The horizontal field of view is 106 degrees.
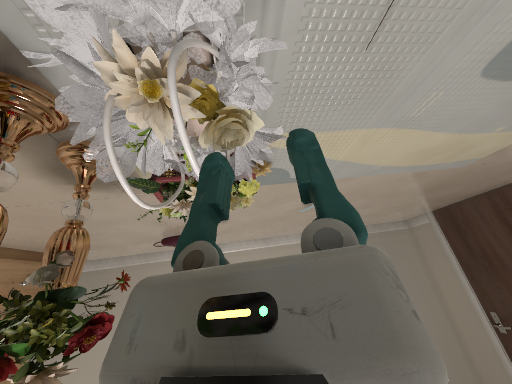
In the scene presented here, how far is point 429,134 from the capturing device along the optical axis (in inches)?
26.58

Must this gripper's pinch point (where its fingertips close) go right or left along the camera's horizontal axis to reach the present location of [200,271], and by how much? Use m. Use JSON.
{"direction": "left", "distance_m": 0.017}

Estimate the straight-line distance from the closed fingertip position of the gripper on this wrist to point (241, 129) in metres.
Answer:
0.153

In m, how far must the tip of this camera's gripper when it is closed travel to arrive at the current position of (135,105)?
0.163

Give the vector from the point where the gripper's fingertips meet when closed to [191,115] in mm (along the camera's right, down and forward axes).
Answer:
(-80, -71, 112)

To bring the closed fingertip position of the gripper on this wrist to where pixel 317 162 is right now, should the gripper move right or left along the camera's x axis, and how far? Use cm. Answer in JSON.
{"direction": "right", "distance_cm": 2.8}

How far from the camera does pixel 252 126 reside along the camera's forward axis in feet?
0.835

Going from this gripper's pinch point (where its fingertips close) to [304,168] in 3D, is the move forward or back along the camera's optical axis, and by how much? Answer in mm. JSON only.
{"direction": "back", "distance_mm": 31}

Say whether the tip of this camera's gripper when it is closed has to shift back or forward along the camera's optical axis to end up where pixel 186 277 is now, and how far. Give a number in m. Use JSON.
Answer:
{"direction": "back", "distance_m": 0.067}

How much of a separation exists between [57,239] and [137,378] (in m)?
0.554

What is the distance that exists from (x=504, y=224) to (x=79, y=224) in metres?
2.618

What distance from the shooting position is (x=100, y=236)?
4.084 feet

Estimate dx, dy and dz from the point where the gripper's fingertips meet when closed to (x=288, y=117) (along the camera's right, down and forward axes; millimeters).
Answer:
(83, -173, 384)

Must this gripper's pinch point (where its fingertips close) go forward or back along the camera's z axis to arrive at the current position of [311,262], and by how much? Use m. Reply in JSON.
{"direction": "back", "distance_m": 0.075}

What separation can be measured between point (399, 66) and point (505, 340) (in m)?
2.570

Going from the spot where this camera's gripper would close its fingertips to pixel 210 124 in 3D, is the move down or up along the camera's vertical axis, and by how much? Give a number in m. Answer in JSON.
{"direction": "up", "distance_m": 0.068}

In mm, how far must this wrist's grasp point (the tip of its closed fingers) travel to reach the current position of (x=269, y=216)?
1271

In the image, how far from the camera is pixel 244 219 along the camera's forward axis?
135.4cm

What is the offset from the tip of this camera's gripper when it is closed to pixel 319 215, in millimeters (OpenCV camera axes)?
(23, 31, -46)

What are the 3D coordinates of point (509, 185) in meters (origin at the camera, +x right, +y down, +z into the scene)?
(1.941, -0.050, 1.479)
